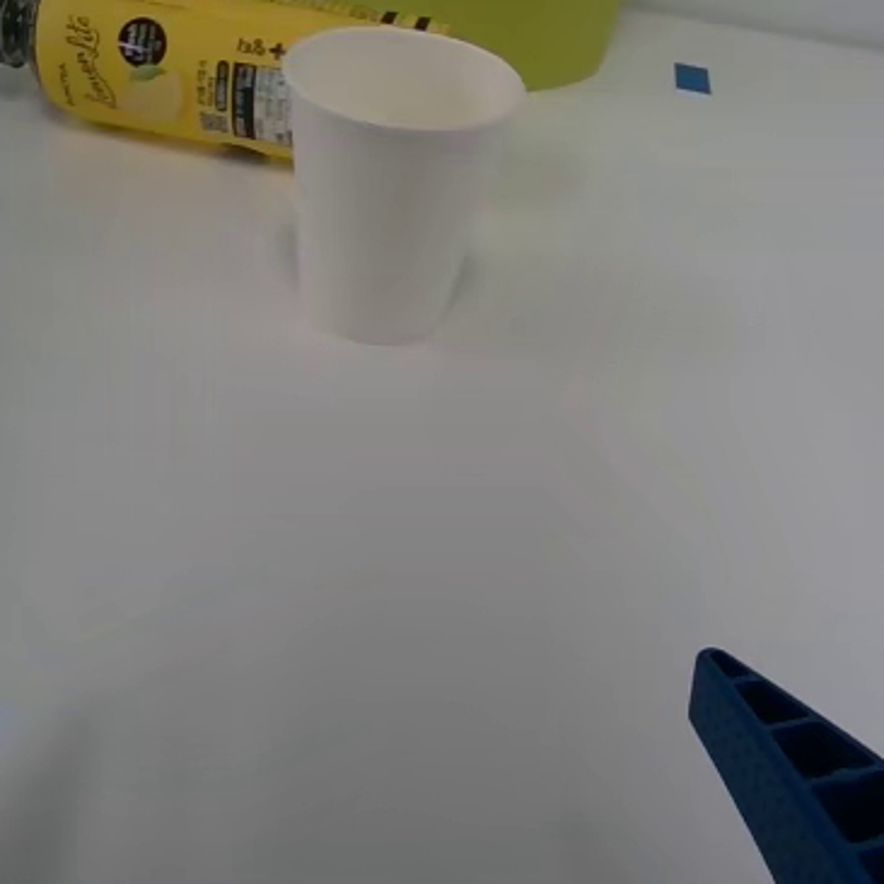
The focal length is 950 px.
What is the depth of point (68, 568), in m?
0.237
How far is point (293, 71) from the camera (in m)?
0.283
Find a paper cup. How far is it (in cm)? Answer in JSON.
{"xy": [397, 182], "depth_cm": 26.8}
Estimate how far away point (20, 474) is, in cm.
25.8
